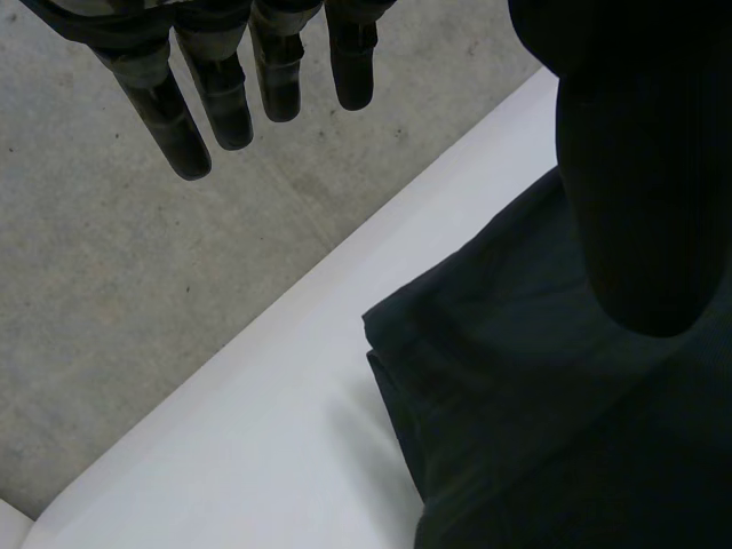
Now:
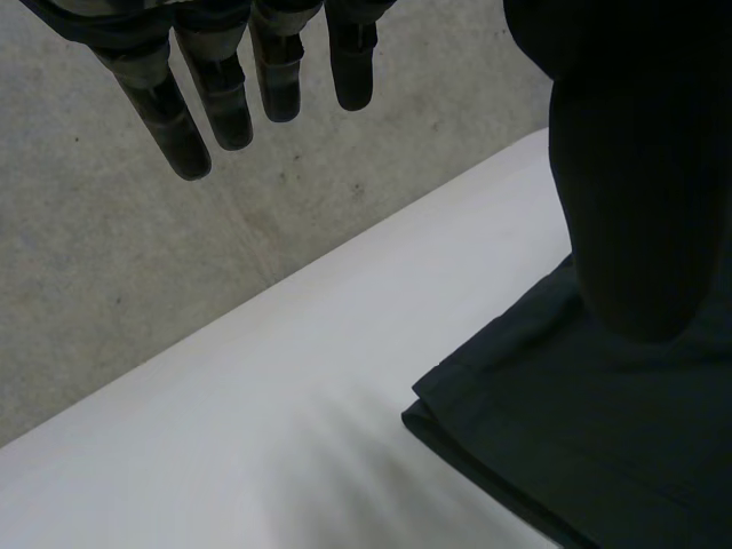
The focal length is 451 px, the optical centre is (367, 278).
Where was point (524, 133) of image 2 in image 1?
hidden
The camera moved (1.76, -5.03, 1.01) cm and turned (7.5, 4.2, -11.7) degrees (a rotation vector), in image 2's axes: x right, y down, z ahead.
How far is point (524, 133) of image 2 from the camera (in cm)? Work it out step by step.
In image 1: hidden, so can't triangulate
Estimated depth ≈ 95.2 cm
